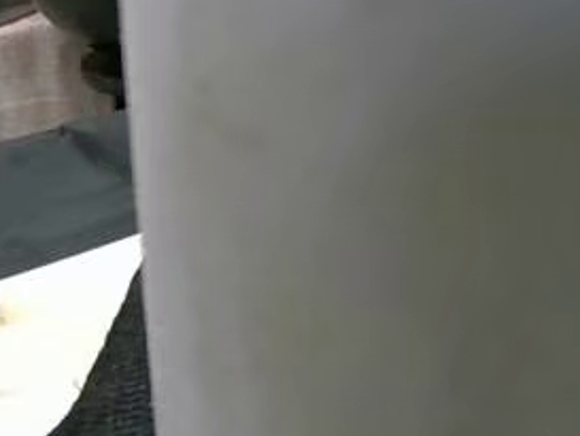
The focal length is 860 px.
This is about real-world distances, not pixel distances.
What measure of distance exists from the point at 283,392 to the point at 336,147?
1.7 centimetres

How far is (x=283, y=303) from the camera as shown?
0.053 m

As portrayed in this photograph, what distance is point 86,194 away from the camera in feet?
1.803

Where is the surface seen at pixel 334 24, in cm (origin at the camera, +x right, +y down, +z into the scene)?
(0.2, -1.0, 4.6)

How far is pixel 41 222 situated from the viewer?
0.518 metres

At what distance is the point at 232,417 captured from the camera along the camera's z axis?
5.8cm

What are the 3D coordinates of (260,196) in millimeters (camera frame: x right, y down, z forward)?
(-2, -1, 51)

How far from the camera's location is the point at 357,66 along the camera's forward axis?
0.046 m

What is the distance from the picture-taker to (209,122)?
52 mm

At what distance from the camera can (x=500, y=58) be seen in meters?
0.044

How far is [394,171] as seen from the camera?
0.047 m

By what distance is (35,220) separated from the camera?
1.712 feet

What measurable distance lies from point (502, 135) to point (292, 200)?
0.013 metres

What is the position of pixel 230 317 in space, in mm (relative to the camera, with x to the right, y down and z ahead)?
(-4, 6, 56)
